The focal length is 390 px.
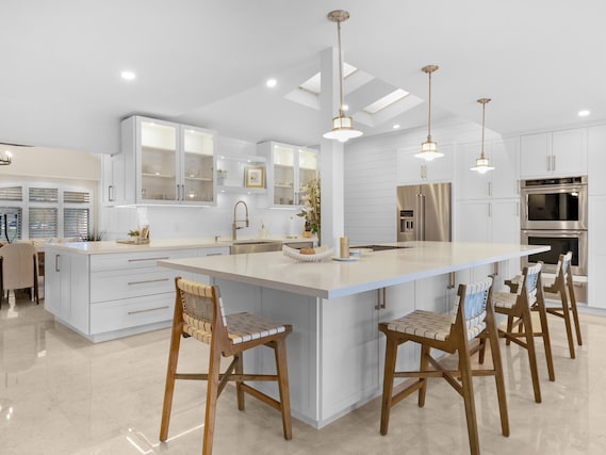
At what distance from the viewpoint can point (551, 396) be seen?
2.44 meters

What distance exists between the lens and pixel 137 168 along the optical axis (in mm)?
4527

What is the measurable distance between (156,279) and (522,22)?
3639 mm

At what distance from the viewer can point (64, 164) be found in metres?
7.52

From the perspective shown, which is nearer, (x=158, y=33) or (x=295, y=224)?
(x=158, y=33)

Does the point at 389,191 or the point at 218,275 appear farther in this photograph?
the point at 389,191

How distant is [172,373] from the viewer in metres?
1.91

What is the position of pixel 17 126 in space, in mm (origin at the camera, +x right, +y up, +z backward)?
(-3060, 1084, -4137)

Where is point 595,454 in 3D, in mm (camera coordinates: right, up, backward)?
(1371, -1063, -1843)

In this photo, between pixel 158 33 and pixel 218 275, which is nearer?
pixel 218 275

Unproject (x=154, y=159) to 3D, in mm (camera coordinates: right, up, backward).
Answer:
(-1808, 831, -4731)

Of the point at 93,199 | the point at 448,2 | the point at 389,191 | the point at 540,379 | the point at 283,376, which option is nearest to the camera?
the point at 283,376

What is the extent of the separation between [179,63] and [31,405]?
2.59 m

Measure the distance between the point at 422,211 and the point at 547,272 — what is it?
1.77 meters

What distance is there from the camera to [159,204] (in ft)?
15.5

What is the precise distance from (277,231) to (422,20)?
4.52 m

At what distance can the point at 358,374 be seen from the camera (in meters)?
2.20

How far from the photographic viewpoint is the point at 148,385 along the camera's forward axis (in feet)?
8.53

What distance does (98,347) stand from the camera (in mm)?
3358

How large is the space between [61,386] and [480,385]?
2.79 metres

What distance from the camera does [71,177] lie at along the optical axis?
24.8ft

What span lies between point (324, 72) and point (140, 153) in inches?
104

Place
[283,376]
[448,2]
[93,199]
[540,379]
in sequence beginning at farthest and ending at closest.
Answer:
[93,199] > [540,379] > [448,2] > [283,376]
